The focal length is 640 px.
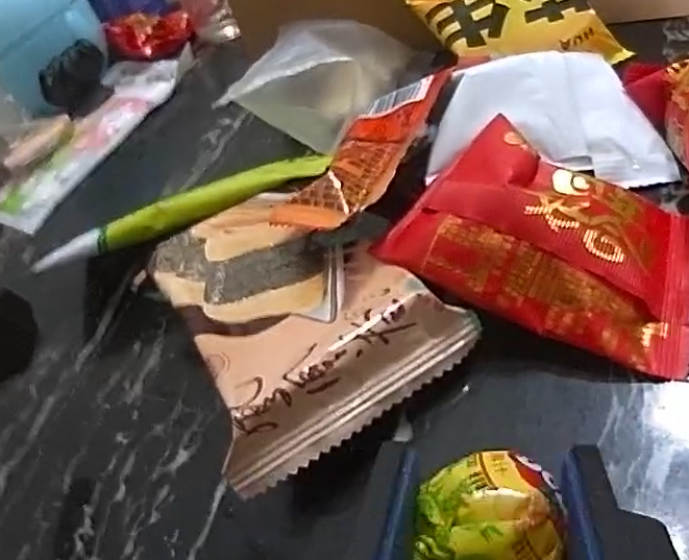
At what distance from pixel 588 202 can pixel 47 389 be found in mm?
191

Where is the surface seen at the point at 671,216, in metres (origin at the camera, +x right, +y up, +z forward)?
(0.087, 0.018, 0.156)

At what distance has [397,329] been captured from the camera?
0.147 meters

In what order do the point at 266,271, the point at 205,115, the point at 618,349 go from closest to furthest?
the point at 618,349 < the point at 266,271 < the point at 205,115

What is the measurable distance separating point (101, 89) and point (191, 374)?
29.7 centimetres

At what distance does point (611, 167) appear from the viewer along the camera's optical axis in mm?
176

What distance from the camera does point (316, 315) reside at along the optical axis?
155mm

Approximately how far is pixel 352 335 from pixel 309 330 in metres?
0.013

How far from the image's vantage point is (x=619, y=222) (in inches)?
5.66

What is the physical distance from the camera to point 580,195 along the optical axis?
0.479ft

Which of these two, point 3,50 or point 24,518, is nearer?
point 24,518

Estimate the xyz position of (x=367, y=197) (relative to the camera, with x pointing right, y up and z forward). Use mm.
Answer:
(6, 21, 165)

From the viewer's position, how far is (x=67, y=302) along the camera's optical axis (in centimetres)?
25.1

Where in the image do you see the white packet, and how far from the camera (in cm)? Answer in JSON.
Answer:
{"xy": [567, 116], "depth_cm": 18.0}

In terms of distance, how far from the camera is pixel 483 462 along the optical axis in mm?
108

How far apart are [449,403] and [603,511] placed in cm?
6.3

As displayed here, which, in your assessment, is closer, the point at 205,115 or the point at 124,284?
the point at 124,284

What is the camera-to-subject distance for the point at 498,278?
14.5 cm

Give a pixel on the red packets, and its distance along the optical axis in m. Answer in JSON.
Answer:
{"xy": [554, 252], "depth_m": 0.140}
